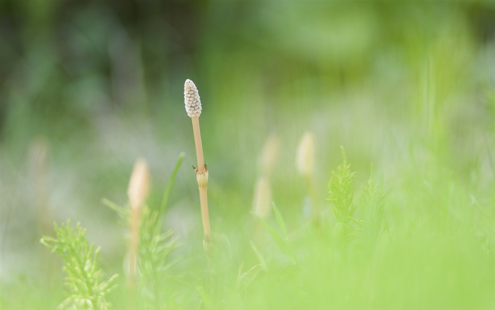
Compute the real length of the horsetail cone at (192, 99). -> 2.5 cm
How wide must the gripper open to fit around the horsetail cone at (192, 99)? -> 1.0 cm
